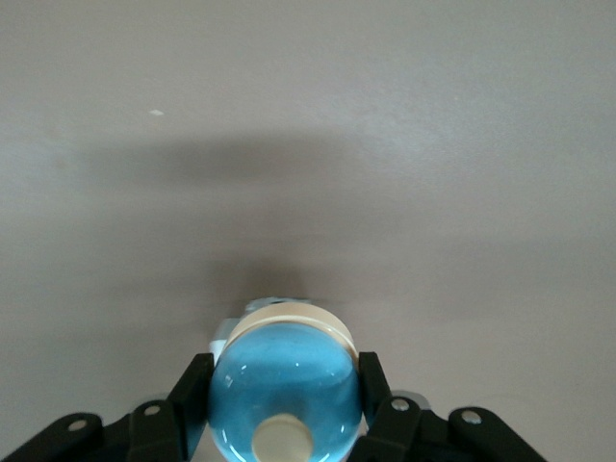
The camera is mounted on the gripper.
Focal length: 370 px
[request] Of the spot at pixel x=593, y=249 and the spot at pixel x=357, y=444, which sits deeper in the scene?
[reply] The spot at pixel x=593, y=249.
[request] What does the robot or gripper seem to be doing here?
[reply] Gripping a rounded object
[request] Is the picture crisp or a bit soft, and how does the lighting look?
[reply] Slightly soft, with dim, uneven lighting
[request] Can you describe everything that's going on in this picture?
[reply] Two black gripper fingers with visible screws reach in from the bottom, on either side of a shiny blue dome that looks like a bell. The dome has a cream rim and a round cream button. Behind it is a plain greyish surface with soft shadows and a small pale speck.
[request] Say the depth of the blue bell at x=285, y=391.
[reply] About 12.4 centimeters.
